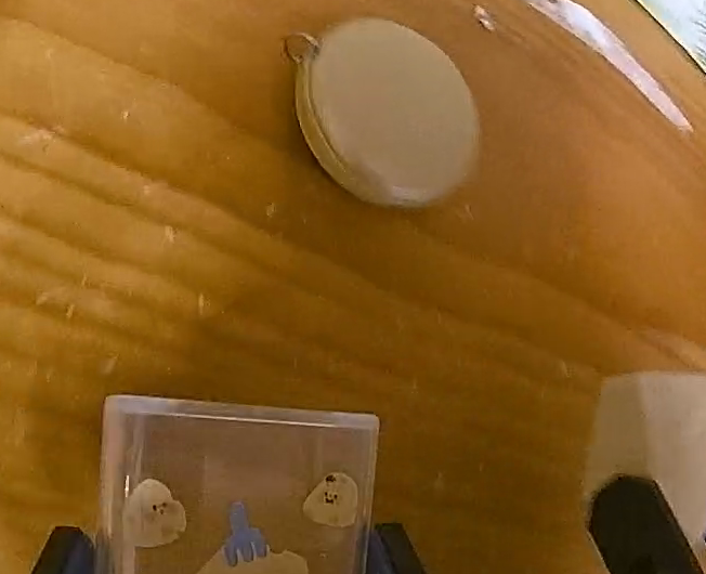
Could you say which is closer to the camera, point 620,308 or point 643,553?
point 643,553

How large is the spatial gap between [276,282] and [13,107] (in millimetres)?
79

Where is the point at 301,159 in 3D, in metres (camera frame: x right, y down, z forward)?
(-0.013, -0.034, 0.175)

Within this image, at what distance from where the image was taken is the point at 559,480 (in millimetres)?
206

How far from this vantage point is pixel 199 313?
0.156 m

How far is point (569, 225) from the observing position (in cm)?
22.1

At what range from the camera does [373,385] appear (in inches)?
6.93

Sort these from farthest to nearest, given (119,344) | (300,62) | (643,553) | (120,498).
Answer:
(300,62) → (119,344) → (643,553) → (120,498)

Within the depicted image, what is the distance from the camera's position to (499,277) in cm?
20.2

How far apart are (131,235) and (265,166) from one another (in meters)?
0.040

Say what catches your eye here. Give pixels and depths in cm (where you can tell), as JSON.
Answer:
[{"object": "round white case", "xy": [387, 113], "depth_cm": 17.2}, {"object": "clear plastic box", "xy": [231, 514]}, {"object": "wooden table", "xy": [4, 211], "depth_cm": 13.7}]

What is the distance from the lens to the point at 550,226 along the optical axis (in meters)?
0.216

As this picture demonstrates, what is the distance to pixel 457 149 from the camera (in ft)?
0.596

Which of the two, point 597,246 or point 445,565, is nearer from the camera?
point 445,565

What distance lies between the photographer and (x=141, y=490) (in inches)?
3.65

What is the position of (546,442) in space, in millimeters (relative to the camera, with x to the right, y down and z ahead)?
(63, 48, 204)

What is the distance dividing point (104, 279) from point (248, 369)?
1.62 inches

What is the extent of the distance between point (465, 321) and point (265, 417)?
0.337 ft
